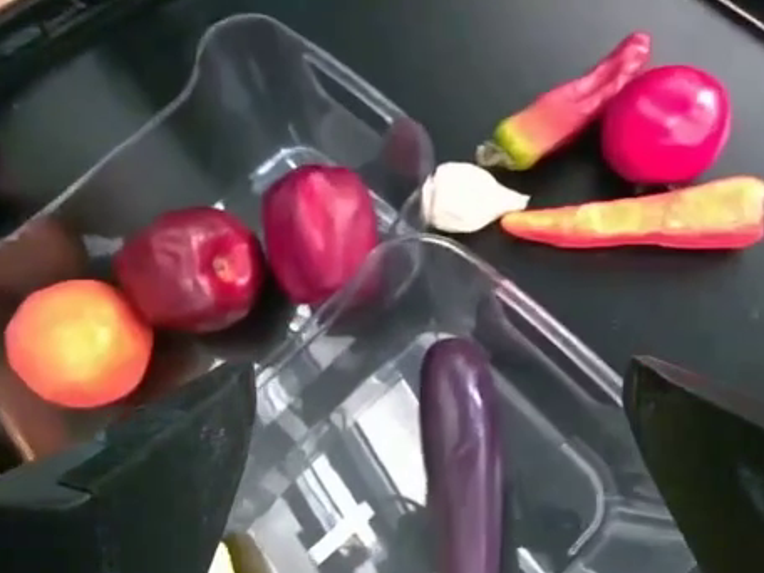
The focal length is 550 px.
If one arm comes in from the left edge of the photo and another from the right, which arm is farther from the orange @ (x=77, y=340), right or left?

right

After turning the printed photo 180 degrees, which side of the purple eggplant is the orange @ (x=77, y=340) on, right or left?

right

